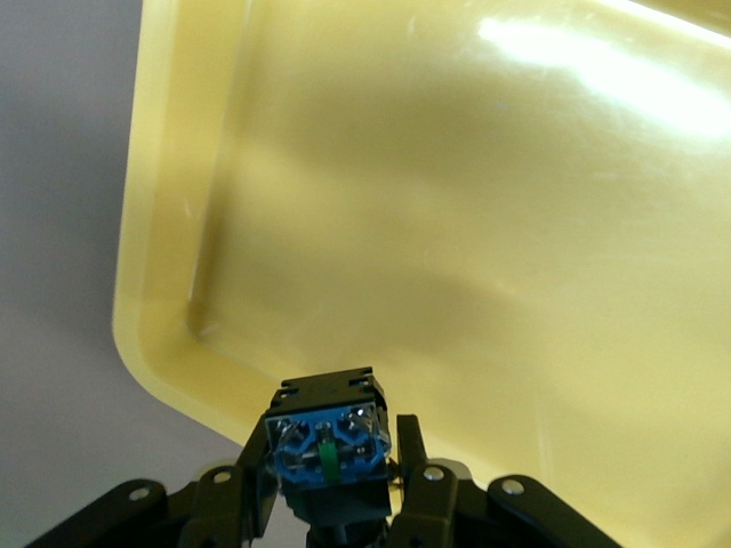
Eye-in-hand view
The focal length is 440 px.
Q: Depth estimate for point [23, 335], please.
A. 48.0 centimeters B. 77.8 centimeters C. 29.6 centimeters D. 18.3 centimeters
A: C.
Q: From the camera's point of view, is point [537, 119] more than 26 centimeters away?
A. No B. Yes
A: A.
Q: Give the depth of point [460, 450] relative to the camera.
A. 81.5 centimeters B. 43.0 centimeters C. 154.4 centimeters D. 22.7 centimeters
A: D.
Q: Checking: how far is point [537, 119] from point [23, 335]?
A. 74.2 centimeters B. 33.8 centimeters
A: B.
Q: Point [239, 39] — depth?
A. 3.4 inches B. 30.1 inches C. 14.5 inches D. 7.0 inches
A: D.
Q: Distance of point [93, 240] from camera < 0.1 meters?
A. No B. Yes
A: A.
